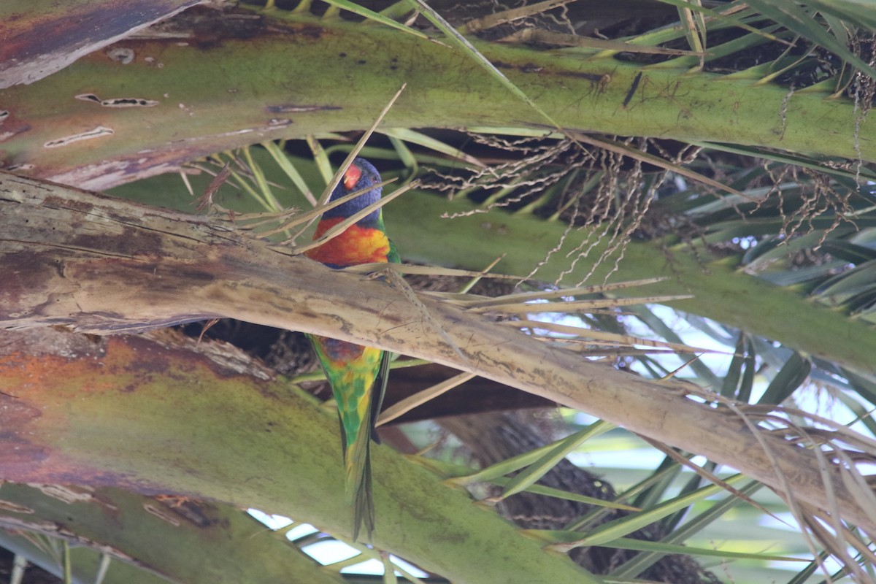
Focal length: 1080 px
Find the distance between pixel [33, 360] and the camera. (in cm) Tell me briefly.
Pixel [33, 360] is at a depth of 64.2cm.
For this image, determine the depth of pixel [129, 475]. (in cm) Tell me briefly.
Along the camera's viewing axis, pixel [129, 475] is 67.5cm out.
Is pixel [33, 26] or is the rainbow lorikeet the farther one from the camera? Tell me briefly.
For pixel [33, 26] versus the rainbow lorikeet, the deeper object is the rainbow lorikeet.
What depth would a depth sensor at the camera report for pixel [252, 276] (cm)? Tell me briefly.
The depth of pixel [252, 276] is 56.8cm.
